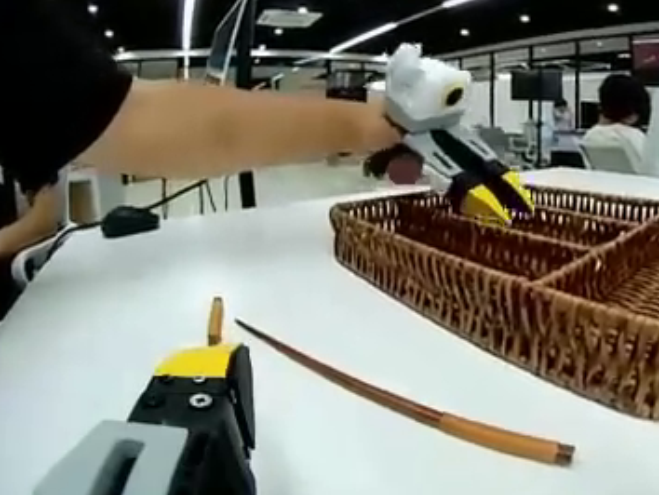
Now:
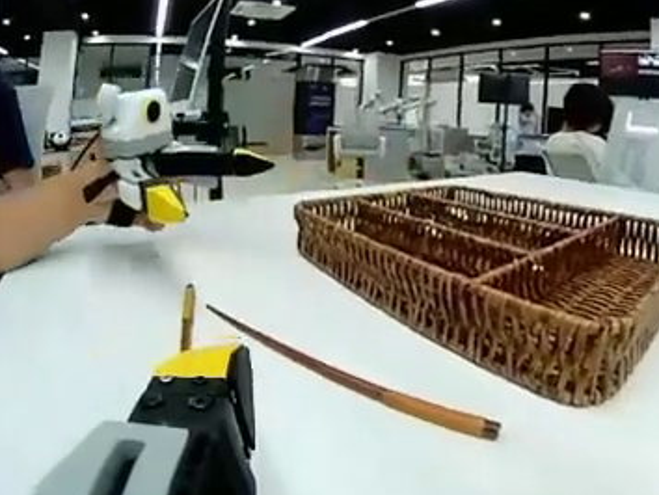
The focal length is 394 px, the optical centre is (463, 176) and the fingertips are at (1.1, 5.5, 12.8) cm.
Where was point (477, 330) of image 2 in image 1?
[541, 338]
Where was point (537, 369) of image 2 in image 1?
[611, 380]
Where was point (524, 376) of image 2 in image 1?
[595, 389]
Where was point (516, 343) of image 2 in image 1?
[587, 352]
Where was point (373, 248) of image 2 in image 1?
[418, 251]
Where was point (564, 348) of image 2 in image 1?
[644, 356]
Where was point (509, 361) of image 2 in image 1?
[578, 373]
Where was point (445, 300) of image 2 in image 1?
[504, 306]
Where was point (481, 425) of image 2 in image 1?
[554, 450]
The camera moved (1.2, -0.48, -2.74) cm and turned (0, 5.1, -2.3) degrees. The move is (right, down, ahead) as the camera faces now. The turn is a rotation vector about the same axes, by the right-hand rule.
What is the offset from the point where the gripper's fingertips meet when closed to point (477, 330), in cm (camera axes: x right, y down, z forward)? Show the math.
Match in image 1: (541, 338)
Lens distortion: too large to triangulate
Depth by eye: about 21.9 cm
Right of the camera: about 0.8 cm
Down from the camera: about 9.1 cm
Offset = (right, down, depth) - fingertips = (0.8, 9.1, 21.9) - (1.1, 5.5, 12.8) = (-0.3, 3.6, 9.1) cm
Is that point where the fingertips would close? no
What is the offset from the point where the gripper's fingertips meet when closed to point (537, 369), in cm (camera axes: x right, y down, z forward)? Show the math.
Match in image 1: (611, 380)
Lens distortion: too large to triangulate
Depth by eye: about 19.1 cm
Right of the camera: about 4.0 cm
Down from the camera: about 10.4 cm
Offset = (right, down, depth) - fingertips = (4.0, 10.4, 19.1) - (1.1, 5.5, 12.8) = (2.9, 4.9, 6.3) cm
Is that point where the fingertips would close? no
